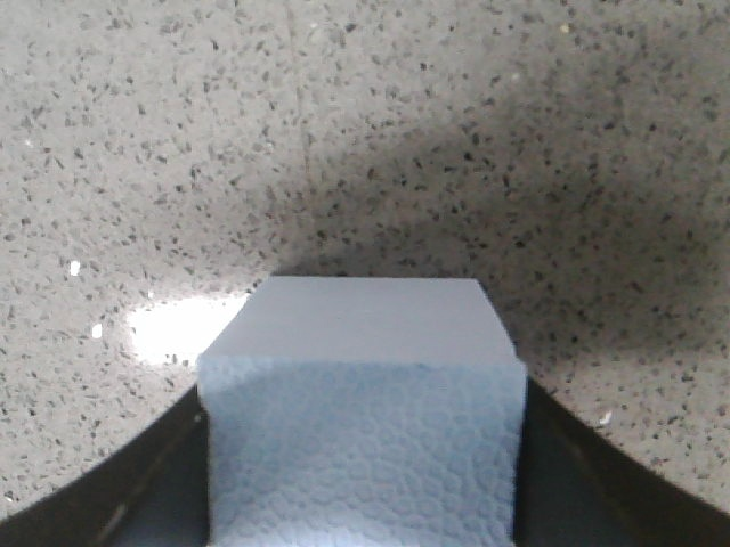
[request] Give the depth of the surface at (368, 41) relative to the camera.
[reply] ~14.7 cm
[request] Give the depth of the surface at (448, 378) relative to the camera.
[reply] ~9.9 cm
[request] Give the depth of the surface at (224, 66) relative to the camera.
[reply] ~15.1 cm
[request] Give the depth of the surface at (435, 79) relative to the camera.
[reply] ~14.8 cm
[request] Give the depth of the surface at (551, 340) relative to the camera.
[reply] ~16.0 cm
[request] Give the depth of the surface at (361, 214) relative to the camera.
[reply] ~15.6 cm
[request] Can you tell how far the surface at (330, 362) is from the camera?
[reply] ~10.0 cm
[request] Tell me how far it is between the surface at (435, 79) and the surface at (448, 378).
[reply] ~8.4 cm
